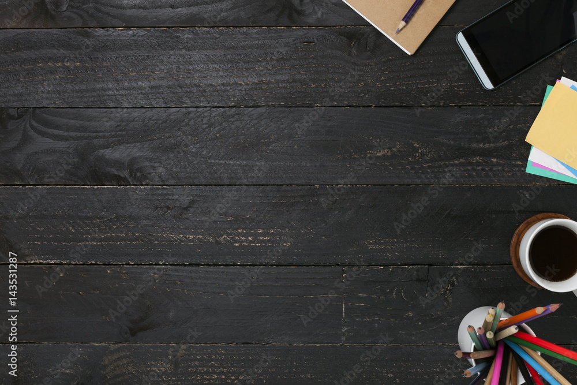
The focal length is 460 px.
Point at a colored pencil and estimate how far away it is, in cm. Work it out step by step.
Position in the image: (520, 318)
Opposite edges: (497, 327), (544, 308)
Apparent size = sqrt((544 - 497)^2 + (327 - 308)^2) = 51 px
Physical size: about 4.7 cm
Distance from the camera = focal length * physical size / apparent size = 460 * 4.7 / 51 = 42.4 cm
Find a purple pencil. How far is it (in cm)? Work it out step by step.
Position in the image: (543, 313)
Opposite edges: (505, 328), (562, 303)
Apparent size = sqrt((562 - 505)^2 + (328 - 303)^2) = 62 px
Physical size: about 5.2 cm
Distance from the camera = focal length * physical size / apparent size = 460 * 5.2 / 62 = 38.6 cm
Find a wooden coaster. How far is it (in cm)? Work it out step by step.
Position in the image: (518, 243)
Opposite edges: (516, 271), (540, 213)
Apparent size = sqrt((540 - 516)^2 + (271 - 213)^2) = 63 px
Physical size: about 7.3 cm
Distance from the camera = focal length * physical size / apparent size = 460 * 7.3 / 63 = 53.3 cm
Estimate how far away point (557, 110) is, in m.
0.550
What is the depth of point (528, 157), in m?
0.555
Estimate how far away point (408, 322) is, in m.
0.558
